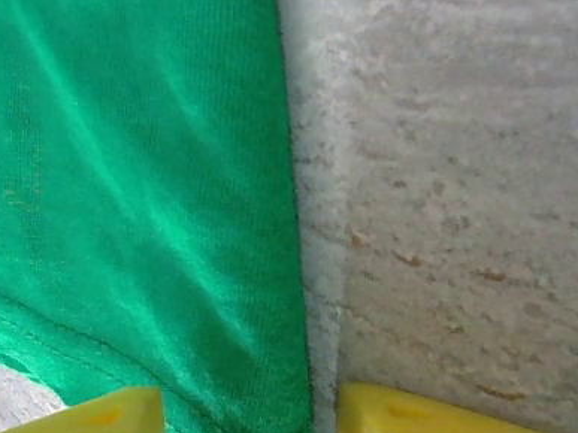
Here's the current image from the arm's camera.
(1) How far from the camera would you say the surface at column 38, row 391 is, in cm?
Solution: Roughly 15.6 cm
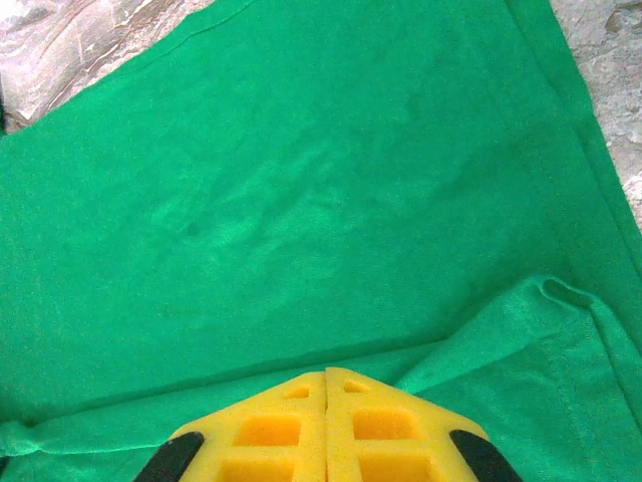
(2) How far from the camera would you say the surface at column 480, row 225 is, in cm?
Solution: Roughly 16.6 cm
